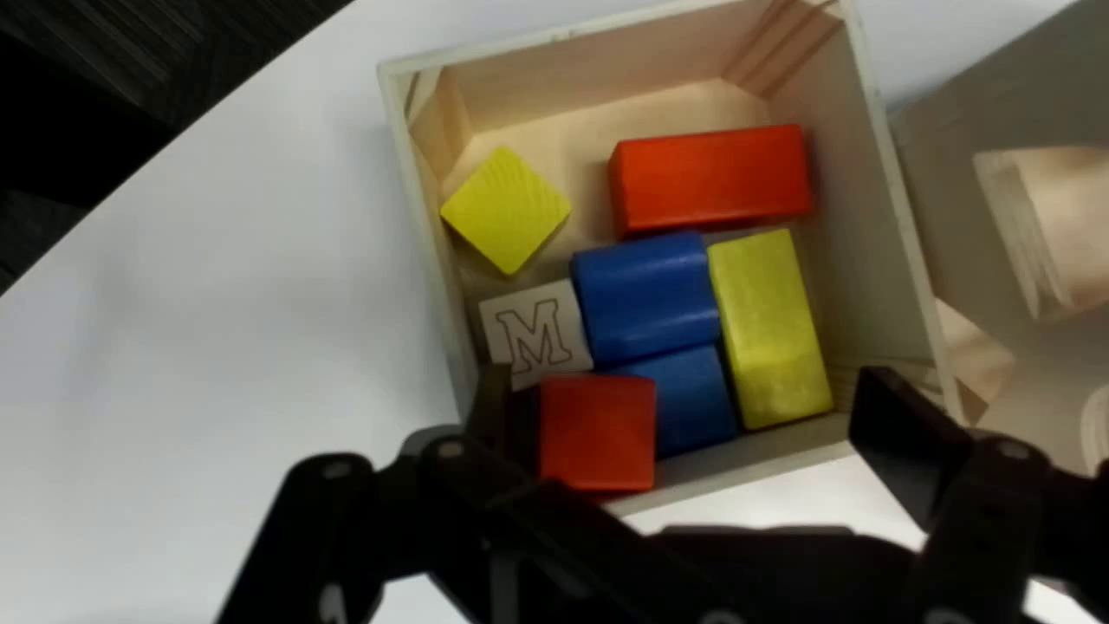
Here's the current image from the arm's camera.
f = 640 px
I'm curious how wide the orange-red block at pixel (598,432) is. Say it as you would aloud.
thirty millimetres
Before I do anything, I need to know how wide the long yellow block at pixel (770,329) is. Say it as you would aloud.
twenty-nine millimetres
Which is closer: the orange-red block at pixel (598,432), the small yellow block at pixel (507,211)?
the orange-red block
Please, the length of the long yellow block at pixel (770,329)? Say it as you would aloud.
fifty-nine millimetres
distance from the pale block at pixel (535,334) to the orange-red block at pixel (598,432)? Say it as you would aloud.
forty-three millimetres
